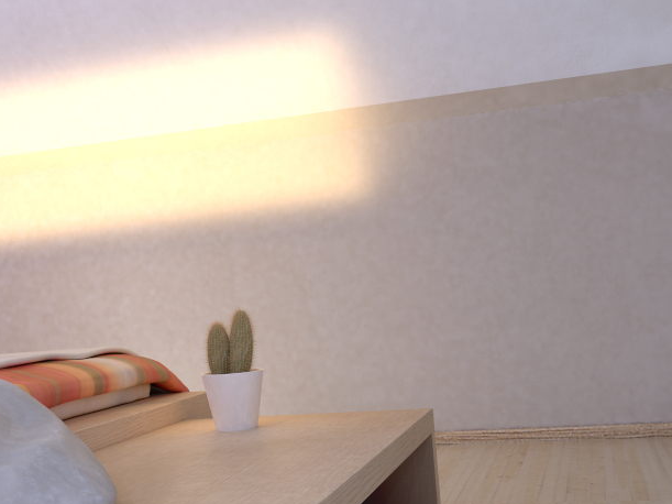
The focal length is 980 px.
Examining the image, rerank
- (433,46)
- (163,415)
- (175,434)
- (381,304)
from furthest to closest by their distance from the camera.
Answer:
(381,304), (433,46), (163,415), (175,434)

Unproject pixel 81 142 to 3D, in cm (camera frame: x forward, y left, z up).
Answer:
(404, 106, 45)

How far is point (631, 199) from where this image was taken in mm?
3580

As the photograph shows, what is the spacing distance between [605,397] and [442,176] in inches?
39.9

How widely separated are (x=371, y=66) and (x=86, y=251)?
4.75 feet

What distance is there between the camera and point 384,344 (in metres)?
3.79

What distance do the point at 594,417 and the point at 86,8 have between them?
7.88 ft

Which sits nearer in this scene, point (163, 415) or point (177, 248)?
point (163, 415)

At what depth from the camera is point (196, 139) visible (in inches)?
156

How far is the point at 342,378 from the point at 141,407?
1558 millimetres

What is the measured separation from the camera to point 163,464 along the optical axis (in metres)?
1.77

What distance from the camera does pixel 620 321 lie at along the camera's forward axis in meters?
3.58

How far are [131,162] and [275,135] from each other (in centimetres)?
64

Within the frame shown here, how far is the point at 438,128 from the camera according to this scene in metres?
3.76

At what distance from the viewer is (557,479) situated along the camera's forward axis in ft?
9.50

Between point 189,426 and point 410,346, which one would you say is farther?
point 410,346

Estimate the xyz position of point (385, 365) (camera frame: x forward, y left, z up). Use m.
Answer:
(3.78, -0.19, -0.44)

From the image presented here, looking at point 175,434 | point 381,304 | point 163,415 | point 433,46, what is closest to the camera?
point 175,434

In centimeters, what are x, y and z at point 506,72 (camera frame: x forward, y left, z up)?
(359, -61, 65)

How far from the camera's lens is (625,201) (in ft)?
11.8

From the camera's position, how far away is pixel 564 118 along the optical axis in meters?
3.65

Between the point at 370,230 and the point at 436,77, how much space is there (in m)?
0.63

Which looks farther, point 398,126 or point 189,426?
point 398,126
